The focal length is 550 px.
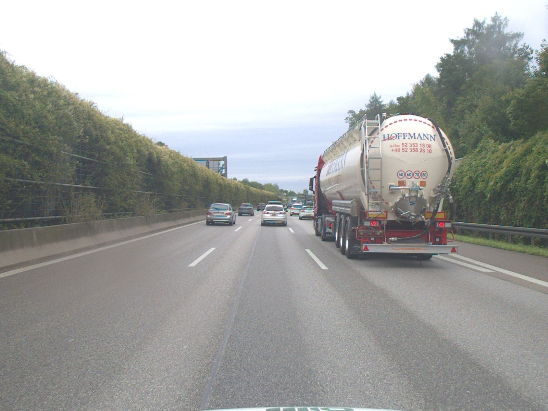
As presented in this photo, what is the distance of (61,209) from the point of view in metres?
18.7

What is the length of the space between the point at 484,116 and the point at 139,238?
20372 mm

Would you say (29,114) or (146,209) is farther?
(146,209)

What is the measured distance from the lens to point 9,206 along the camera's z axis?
1344cm

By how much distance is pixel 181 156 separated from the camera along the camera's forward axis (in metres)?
41.4

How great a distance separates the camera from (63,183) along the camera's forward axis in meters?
18.9

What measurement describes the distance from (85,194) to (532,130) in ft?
64.1

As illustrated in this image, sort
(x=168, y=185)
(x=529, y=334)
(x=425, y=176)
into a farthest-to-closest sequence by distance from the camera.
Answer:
(x=168, y=185) → (x=425, y=176) → (x=529, y=334)

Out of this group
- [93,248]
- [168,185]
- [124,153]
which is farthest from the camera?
[168,185]

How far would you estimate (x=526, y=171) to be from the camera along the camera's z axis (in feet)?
76.4

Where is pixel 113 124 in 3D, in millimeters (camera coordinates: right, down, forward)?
(-6736, -3235, 23233)

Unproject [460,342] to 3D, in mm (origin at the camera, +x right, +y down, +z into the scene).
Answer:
(2111, 1479, 6249)

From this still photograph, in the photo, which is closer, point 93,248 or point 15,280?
point 15,280

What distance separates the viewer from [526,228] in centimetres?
2048

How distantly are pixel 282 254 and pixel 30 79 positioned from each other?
858 centimetres

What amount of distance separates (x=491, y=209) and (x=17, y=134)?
2250cm

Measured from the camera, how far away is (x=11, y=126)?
1353 centimetres

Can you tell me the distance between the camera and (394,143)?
12903 millimetres

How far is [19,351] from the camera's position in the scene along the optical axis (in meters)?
5.76

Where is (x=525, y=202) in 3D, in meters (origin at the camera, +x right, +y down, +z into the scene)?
(10.78, -0.13, 23.55)

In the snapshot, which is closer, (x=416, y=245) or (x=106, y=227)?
(x=416, y=245)

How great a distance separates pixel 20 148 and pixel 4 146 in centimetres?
122

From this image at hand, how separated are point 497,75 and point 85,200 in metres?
29.0
